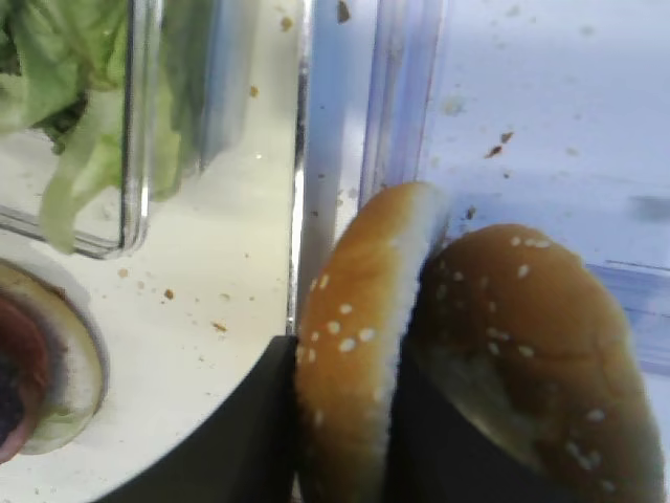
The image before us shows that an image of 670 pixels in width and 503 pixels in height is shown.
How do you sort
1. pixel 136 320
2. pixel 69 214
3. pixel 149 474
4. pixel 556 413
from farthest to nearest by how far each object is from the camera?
pixel 136 320
pixel 69 214
pixel 556 413
pixel 149 474

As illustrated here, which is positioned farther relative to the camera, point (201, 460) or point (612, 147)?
point (612, 147)

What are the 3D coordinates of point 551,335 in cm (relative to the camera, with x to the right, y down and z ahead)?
(4.0, 1.9, 9.7)

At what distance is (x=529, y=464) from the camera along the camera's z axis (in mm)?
94

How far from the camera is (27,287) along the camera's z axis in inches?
7.87

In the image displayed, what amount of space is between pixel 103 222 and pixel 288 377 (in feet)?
0.412

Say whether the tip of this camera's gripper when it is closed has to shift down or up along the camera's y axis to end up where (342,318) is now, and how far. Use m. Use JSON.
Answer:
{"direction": "up", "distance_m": 0.020}

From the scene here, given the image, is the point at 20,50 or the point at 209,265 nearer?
the point at 20,50

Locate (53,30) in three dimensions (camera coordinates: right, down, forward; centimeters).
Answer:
(-8.2, -5.9, 14.8)

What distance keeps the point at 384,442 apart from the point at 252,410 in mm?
23

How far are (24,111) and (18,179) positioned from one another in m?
0.048

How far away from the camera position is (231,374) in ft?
0.676

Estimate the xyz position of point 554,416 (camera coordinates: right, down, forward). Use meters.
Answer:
(0.039, 0.032, 0.092)

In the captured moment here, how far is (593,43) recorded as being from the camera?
13.8cm

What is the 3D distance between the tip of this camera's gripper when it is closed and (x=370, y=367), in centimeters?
4.3

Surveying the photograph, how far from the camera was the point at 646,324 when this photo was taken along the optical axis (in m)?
0.165

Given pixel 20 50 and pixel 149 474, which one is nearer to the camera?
pixel 149 474

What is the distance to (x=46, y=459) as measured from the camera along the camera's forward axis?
0.251 metres

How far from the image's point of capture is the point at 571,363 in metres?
0.094

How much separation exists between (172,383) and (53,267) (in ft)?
0.217

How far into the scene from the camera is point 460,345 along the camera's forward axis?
110 millimetres

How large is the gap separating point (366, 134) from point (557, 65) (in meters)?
0.057

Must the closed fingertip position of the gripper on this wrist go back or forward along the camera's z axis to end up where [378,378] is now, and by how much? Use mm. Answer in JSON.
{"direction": "back", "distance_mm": 40}

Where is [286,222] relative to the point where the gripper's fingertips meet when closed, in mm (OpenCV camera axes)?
(-18, -37, 56)

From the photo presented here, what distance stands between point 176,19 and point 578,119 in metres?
0.114

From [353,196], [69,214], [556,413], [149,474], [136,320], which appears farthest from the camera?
[136,320]

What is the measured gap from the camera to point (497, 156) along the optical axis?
0.155m
